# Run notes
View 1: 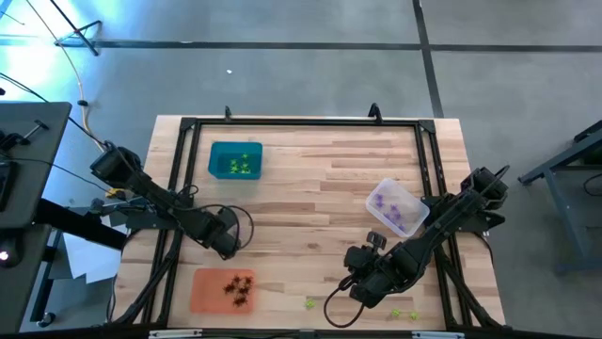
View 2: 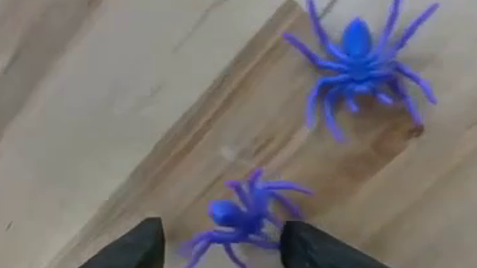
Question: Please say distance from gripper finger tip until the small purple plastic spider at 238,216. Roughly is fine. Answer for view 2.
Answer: Roughly 1 cm.

